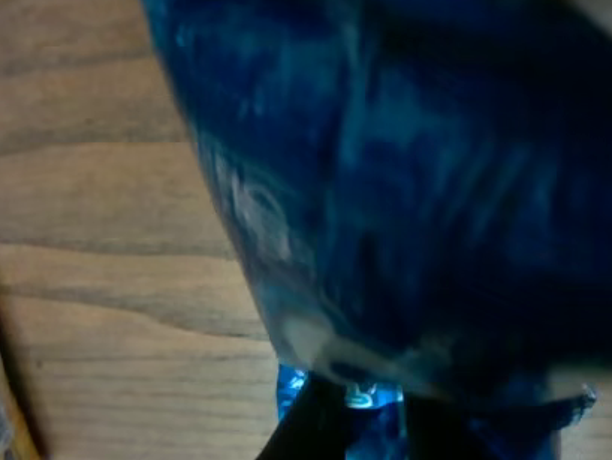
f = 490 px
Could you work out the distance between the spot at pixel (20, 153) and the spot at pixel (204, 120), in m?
roughly 0.044 m

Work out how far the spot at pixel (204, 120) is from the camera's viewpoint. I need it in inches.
roughly 3.5 in

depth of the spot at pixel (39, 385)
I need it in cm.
roughly 14.2 cm

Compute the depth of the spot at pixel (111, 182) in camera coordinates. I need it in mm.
roughly 102 mm

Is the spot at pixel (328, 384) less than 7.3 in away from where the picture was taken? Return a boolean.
true

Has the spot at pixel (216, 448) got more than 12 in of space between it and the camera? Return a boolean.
false

